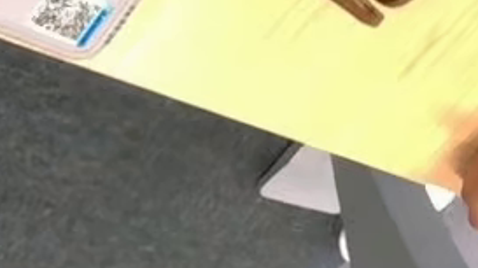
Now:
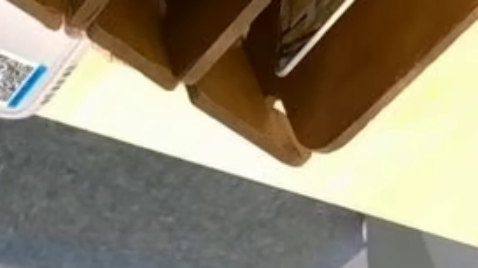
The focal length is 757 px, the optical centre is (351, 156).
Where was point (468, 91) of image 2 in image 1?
[463, 39]
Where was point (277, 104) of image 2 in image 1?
out of view
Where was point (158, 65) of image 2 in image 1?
out of view
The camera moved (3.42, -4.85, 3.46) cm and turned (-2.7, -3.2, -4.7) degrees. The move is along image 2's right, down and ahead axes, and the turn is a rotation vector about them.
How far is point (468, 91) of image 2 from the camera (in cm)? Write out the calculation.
Match in image 1: (463, 39)
Lens distortion: small
Corrected for the turn = (463, 39) rotated by (2.7, 3.2, 4.7) degrees = (519, 12)
Parallax in y = 12 − 91 = -79 px
Pixels from centre = 12 − 156 = -144 px
Depth = (focal length × move down − pixels from centre × move ahead) / parallax = (757 × (-4.85) − (-144) × 3.46) / (-79) = (-3671.45 − (-498.24)) / (-79) = -3173.21 / (-79) = 40.2 cm
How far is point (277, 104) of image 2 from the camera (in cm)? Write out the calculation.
Match in image 1: out of view, so can't triangulate
Depth by eye ≈ 18.4 cm
